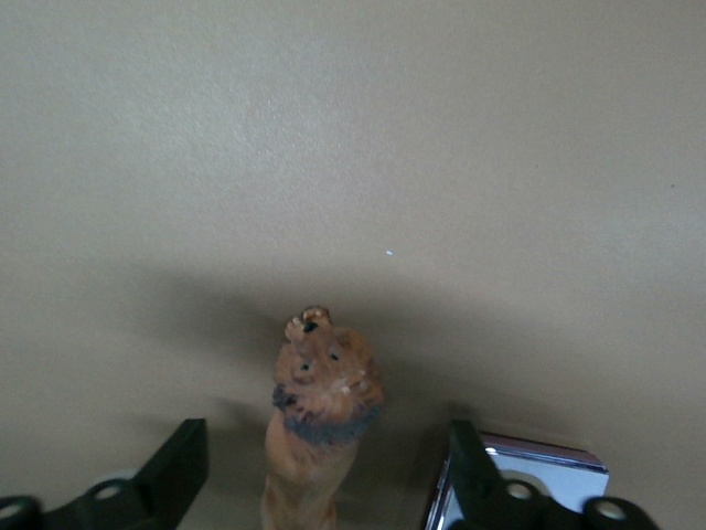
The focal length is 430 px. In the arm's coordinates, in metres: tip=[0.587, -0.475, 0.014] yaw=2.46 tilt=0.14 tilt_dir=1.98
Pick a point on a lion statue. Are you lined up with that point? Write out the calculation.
Lion statue: pixel (320, 409)
Where the gripper would land: (329, 431)
Error right in the picture ≈ -0.004 m
Error up in the picture ≈ 0.026 m
Picture right, in the arm's axes = (cos(yaw), sin(yaw)) = (cos(2.46), sin(2.46)) = (-0.777, 0.630)
Picture up, in the arm's axes = (-sin(yaw), cos(yaw)) = (-0.630, -0.777)
Move = error right * picture right + error up * picture up = -0.004 * (-0.777, 0.630) + 0.026 * (-0.630, -0.777) = (-0.013, -0.023) m
Goal = tip + move = (0.587, -0.475) + (-0.013, -0.023) = (0.574, -0.498) m
Length of the move = sqrt((-0.013)^2 + (-0.023)^2) = 0.026 m
Lined up (within 0.02 m)? 0.026 >= 0.02, so no
